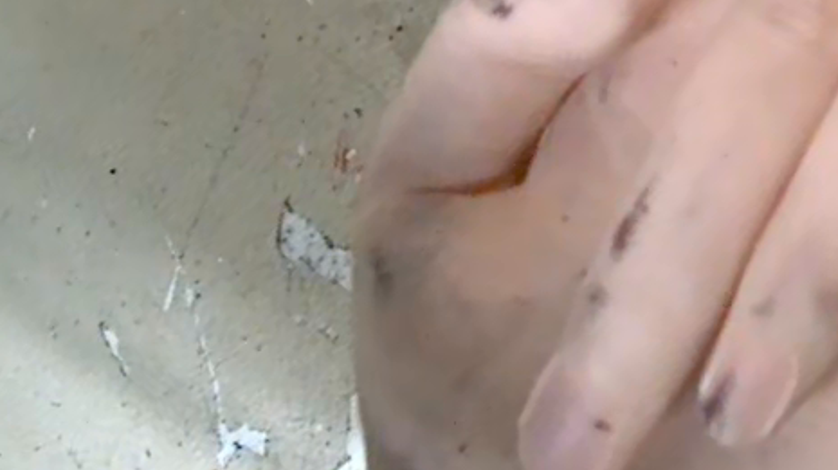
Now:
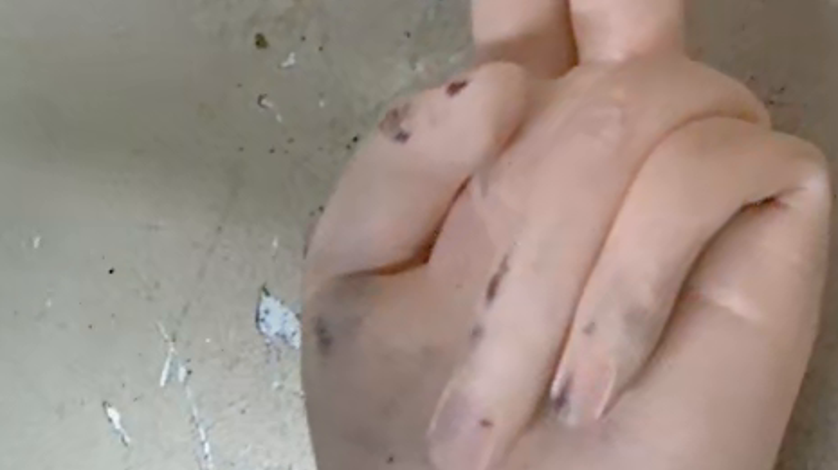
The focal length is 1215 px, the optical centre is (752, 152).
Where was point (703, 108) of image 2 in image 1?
out of view
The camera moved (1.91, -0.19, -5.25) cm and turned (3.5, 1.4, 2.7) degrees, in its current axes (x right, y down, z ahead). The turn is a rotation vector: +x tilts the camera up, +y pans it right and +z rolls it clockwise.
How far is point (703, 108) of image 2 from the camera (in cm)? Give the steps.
In image 1: out of view, so can't triangulate
Depth ≈ 17.8 cm
